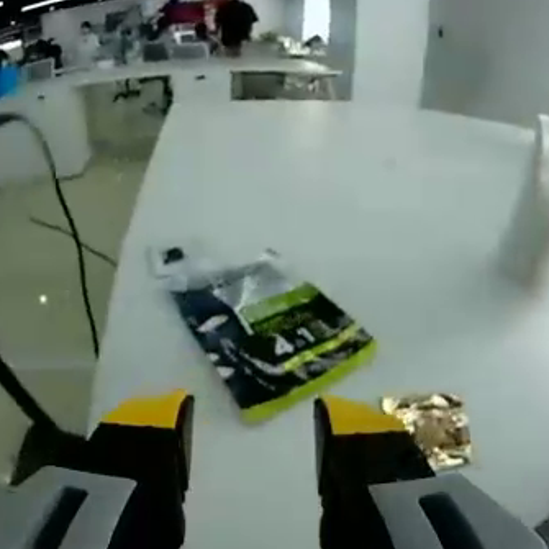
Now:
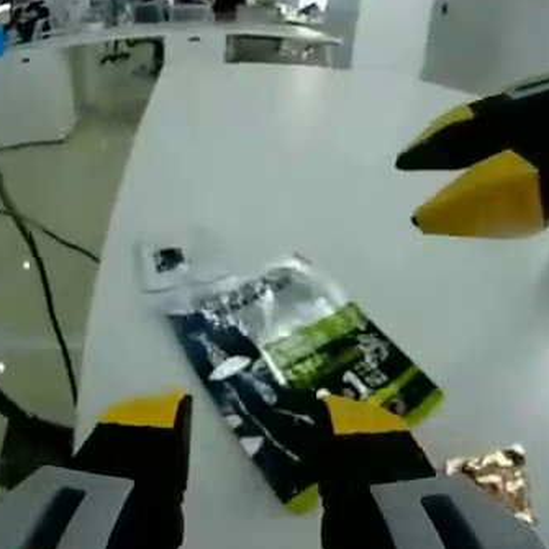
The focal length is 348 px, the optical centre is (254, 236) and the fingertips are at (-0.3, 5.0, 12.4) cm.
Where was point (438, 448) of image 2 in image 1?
[374, 388]
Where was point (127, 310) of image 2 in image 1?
[140, 289]
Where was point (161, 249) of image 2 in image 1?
[167, 249]
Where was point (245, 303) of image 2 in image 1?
[227, 283]
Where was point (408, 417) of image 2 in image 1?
[348, 360]
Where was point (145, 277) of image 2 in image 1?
[154, 268]
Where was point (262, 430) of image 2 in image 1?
[232, 362]
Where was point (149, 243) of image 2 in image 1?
[158, 246]
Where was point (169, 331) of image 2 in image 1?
[171, 302]
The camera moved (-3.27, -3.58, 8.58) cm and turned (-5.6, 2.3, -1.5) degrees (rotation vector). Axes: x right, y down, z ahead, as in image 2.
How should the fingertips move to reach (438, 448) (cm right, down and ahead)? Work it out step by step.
Same point in image 1: (374, 388)
Lens distortion: too large to triangulate
Estimated depth ≈ 15.6 cm
Right of the camera ≈ 10.8 cm
Down from the camera ≈ 12.5 cm
Offset = (right, down, depth) - fingertips = (10.8, 12.5, 15.6) - (-0.3, 5.0, 12.4) = (11.1, 7.5, 3.2) cm
Is that point where the fingertips would close? no
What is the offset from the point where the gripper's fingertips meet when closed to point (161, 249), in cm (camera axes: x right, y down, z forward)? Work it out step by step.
Same point in image 1: (167, 249)
Lens distortion: small
Corrected for the turn = (167, 249) rotated by (5.6, -2.3, 1.5) degrees = (152, 212)
Parallax in y = 212 - 249 = -37 px
Pixels from centre = 212 - 236 = -24 px
Depth = (focal length * move down - pixels from centre * move ahead) / parallax = (348 * (-3.58) - (-24) * 8.58) / (-37) = (-1245.84 - (-205.92)) / (-37) = -1039.92 / (-37) = 28.1 cm
Right of the camera ≈ -7.8 cm
Down from the camera ≈ 1.1 cm
Offset = (right, down, depth) - fingertips = (-7.8, 1.1, 28.1) - (-0.3, 5.0, 12.4) = (-7.5, -3.9, 15.7) cm
Is that point where the fingertips would close? no
